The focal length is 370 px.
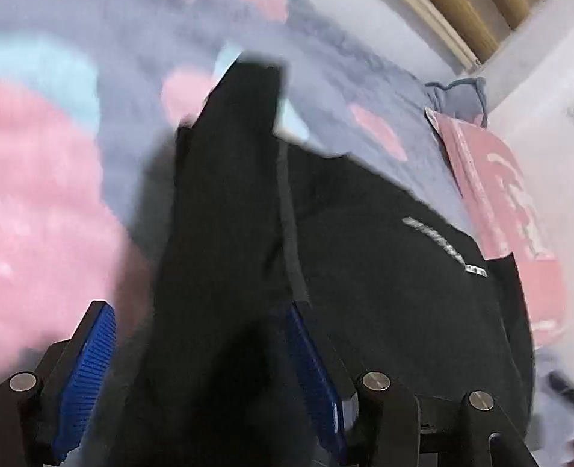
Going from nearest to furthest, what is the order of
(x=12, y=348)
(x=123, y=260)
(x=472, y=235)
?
(x=12, y=348)
(x=123, y=260)
(x=472, y=235)

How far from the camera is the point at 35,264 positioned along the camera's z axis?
17.5cm

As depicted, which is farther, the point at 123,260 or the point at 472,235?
the point at 472,235

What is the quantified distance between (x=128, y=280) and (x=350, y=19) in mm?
1080

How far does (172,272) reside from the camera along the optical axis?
0.554ft

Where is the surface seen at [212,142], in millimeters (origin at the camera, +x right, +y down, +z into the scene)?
(-42, -52, 208)

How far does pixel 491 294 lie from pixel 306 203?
266 mm

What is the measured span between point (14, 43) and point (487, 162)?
1075 millimetres

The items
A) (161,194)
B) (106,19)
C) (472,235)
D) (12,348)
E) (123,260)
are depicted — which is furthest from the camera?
(472,235)

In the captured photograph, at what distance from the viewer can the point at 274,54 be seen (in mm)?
614

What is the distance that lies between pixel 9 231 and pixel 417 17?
4.024 ft

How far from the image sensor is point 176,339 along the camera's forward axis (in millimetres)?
150

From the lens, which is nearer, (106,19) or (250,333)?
(250,333)

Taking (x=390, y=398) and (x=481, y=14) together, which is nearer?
(x=390, y=398)

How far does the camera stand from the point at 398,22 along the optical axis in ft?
3.329

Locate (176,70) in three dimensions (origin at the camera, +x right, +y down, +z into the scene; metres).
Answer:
(-0.120, -0.186, 0.384)

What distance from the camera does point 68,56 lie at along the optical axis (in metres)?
0.276

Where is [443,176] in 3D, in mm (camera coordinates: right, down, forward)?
(411, -137, 904)

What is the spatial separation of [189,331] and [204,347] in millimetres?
10

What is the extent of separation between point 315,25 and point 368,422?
3.215ft

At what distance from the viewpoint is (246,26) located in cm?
61.7

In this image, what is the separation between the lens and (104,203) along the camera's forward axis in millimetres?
232

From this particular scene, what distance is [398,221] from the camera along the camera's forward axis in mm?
297
